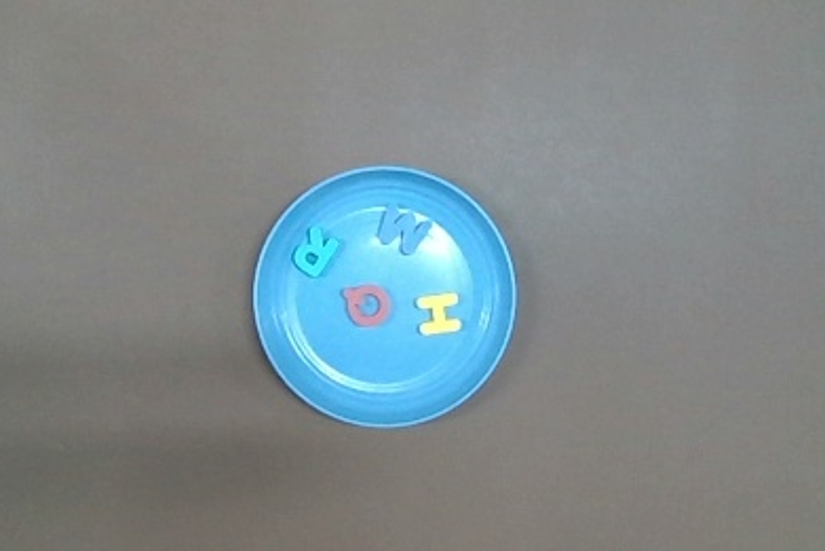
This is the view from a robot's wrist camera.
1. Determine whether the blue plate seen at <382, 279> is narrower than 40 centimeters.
Yes
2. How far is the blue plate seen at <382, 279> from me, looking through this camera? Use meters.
Roughly 0.632 meters from the viewpoint.
